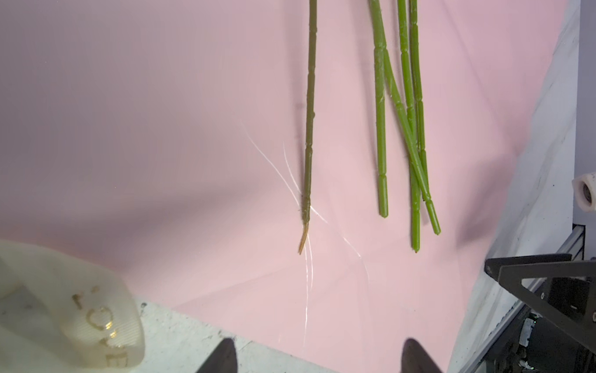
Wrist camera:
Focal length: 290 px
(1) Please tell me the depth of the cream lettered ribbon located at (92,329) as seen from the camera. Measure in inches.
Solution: The cream lettered ribbon located at (92,329) sits about 4.7 inches away.
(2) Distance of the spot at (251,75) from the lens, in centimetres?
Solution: About 14.8 centimetres from the camera.
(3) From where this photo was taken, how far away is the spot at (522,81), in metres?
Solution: Approximately 0.324 metres.
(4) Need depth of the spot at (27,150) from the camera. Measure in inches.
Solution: Roughly 4.3 inches.
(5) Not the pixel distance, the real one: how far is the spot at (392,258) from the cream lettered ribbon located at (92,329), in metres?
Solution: 0.179 metres or so.
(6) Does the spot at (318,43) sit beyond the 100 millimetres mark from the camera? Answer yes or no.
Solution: Yes.
